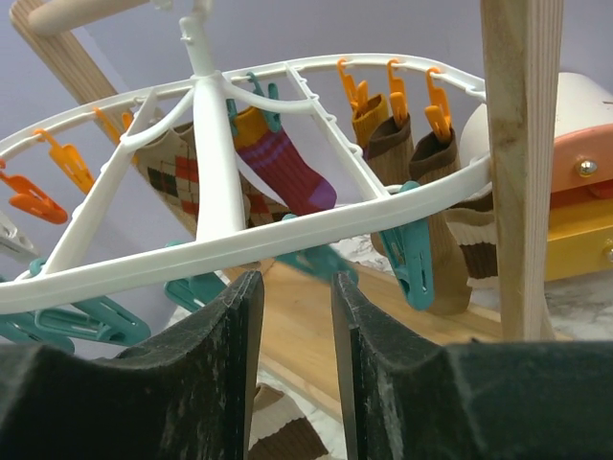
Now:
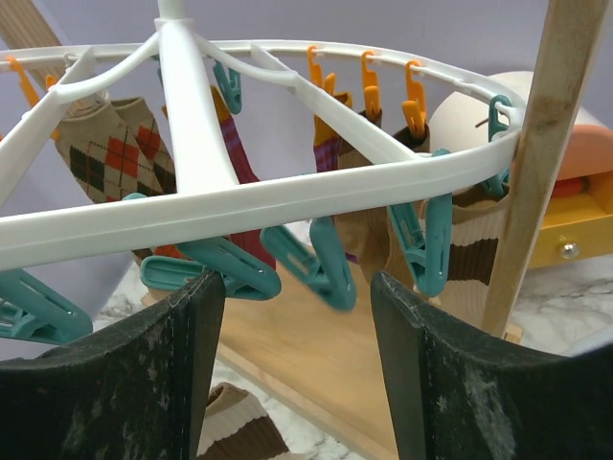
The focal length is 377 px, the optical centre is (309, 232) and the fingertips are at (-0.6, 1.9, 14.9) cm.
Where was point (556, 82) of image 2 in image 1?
[504, 106]
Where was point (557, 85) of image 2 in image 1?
[506, 108]
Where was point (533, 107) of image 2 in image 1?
[493, 128]
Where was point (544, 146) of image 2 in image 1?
[510, 161]
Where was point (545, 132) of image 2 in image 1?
[508, 149]
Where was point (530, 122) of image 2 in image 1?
[493, 140]
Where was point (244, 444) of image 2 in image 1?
[286, 444]
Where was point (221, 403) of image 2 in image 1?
[259, 402]
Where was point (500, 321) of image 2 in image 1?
[517, 327]
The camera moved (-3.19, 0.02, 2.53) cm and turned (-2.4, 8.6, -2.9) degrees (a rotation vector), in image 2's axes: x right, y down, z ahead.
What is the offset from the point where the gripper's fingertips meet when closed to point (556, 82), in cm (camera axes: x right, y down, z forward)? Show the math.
Same point in image 1: (504, 106)
Lens distortion: small
With the camera's turn undone = (504, 106) rotated by (2.4, -8.6, 2.9) degrees = (445, 105)
Shift in x = 445 − 556 = -111 px
Pixels from centre = 445 − 309 = 136 px
Depth = (focal length × move right − pixels from centre × move ahead) / shift = (377 × (-3.19) − 136 × 2.53) / (-111) = (-1202.63 − 344.08) / (-111) = -1546.71 / (-111) = 13.9 cm
Right of the camera ≈ 9.3 cm
Down from the camera ≈ -5.6 cm
Offset = (right, down, depth) − fingertips = (9.3, -5.6, 13.9) − (-0.6, 1.9, 14.9) = (9.9, -7.5, -1.0) cm
Would the fingertips close on that exact spot? no
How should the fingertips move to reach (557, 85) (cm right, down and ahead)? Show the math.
Same point in image 1: (506, 108)
Lens distortion: small
With the camera's turn undone = (506, 108) rotated by (2.4, -8.6, 2.9) degrees = (447, 107)
Shift in x = 447 − 557 = -110 px
Pixels from centre = 447 − 309 = 138 px
Depth = (focal length × move right − pixels from centre × move ahead) / shift = (377 × (-3.19) − 138 × 2.53) / (-110) = (-1202.63 − 349.14) / (-110) = -1551.77 / (-110) = 14.1 cm
Right of the camera ≈ 9.5 cm
Down from the camera ≈ -5.6 cm
Offset = (right, down, depth) − fingertips = (9.5, -5.6, 14.1) − (-0.6, 1.9, 14.9) = (10.1, -7.5, -0.8) cm
Would the fingertips close on that exact spot? no
